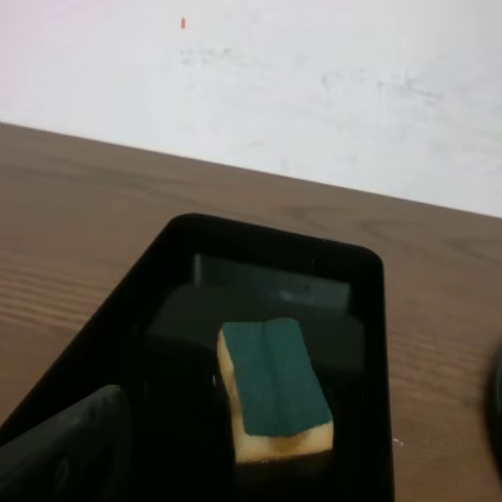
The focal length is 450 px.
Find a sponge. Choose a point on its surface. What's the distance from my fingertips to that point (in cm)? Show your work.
Where the fingertips would meet: pixel (312, 412), depth ≈ 9.5 cm
Sponge: pixel (280, 416), depth ≈ 25.7 cm
Ahead = object depth - fingertip depth = 25.7 - 9.5 = 16.2 cm
Right of the fingertips ≈ -2.0 cm
Down from the fingertips ≈ 6.0 cm
Total distance = sqrt(ahead^2 + right^2 + down^2) = sqrt(16.2^2 + (-2.0)^2 + 6.0^2) = 17.4 cm
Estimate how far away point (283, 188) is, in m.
0.582
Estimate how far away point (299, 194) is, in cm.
57.8
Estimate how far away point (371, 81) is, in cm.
54.8
